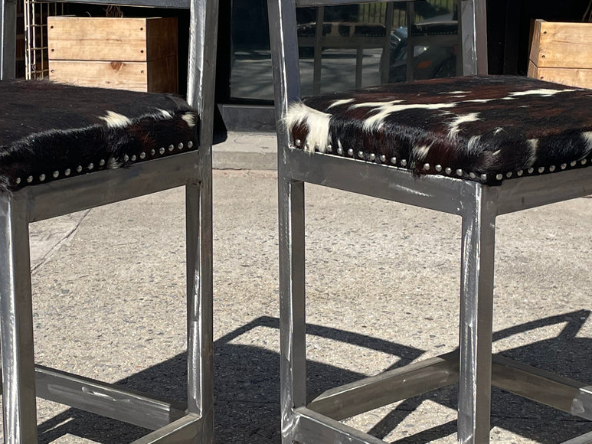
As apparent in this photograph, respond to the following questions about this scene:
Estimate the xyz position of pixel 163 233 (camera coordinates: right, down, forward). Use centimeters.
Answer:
(-56, 5, 491)

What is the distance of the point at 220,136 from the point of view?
667 centimetres

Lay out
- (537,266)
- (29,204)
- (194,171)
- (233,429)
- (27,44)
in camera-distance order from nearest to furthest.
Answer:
1. (29,204)
2. (194,171)
3. (233,429)
4. (537,266)
5. (27,44)

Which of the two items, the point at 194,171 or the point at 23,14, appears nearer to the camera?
the point at 194,171

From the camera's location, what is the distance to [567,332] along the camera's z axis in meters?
3.75

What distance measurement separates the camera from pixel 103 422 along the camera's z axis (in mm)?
3060

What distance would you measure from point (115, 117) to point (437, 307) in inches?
81.3

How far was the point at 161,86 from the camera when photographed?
633 centimetres

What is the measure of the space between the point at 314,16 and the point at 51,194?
482cm

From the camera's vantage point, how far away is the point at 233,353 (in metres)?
3.55

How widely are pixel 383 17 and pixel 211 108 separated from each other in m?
4.44

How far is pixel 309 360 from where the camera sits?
3466 millimetres

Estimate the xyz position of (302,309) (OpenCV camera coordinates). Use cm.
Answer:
(1, 19, 249)

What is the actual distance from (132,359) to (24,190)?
1591mm

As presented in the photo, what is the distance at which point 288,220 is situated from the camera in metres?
2.44

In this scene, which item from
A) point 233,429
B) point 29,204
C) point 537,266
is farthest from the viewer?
point 537,266

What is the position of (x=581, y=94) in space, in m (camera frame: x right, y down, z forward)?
(0.58, -0.26, 2.42)

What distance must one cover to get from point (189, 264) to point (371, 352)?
125cm

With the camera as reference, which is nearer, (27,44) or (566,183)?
(566,183)

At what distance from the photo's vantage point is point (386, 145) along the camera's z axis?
2.14 meters

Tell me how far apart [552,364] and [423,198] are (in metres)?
1.53

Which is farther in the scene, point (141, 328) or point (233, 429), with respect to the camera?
point (141, 328)

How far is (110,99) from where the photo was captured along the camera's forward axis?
2.28m
